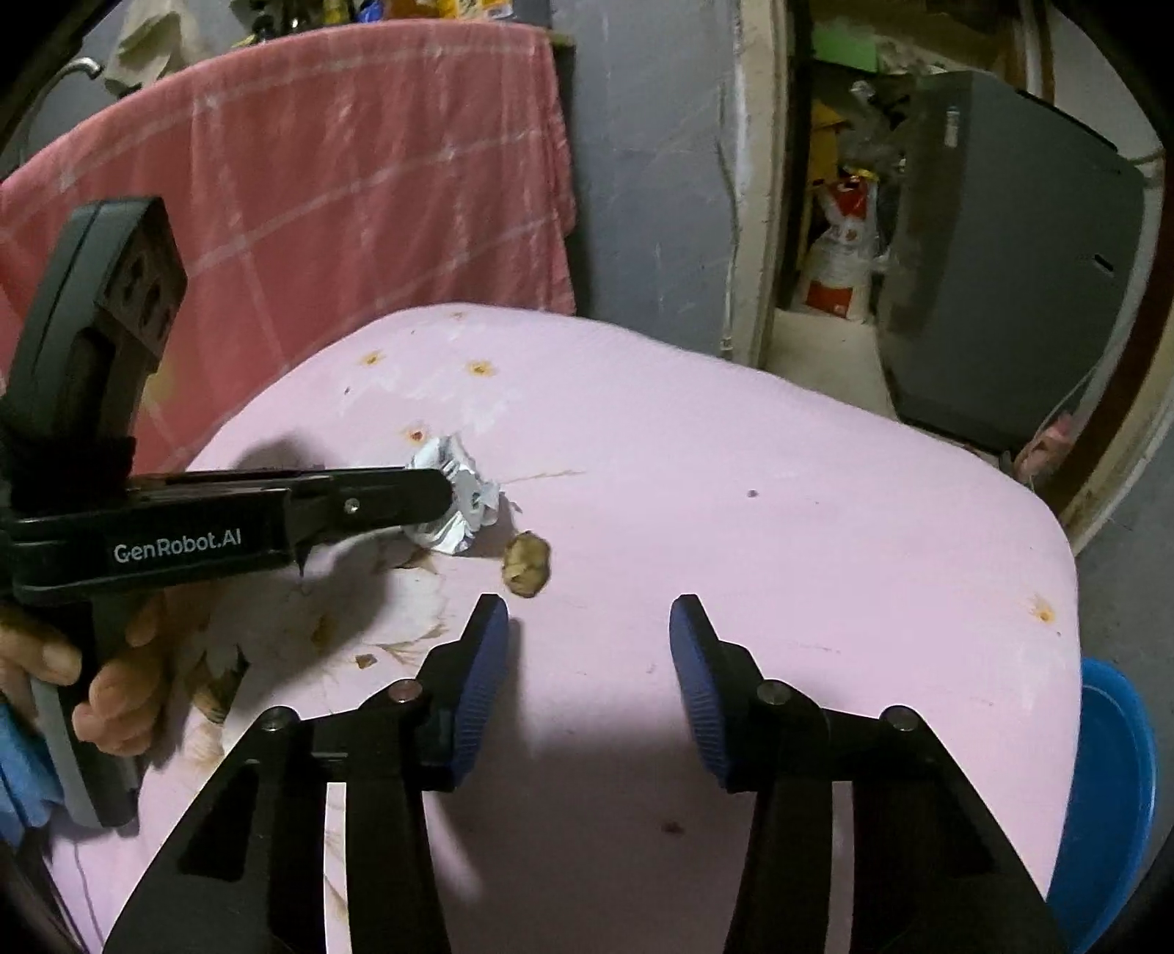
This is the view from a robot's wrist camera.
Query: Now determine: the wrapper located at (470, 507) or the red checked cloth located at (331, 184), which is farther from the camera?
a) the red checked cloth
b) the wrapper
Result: a) the red checked cloth
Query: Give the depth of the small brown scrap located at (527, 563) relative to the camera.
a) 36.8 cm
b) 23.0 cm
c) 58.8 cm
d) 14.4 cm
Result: d) 14.4 cm
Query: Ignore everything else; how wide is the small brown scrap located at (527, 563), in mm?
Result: 15 mm
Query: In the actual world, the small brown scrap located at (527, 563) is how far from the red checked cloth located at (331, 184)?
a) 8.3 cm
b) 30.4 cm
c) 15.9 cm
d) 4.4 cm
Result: b) 30.4 cm
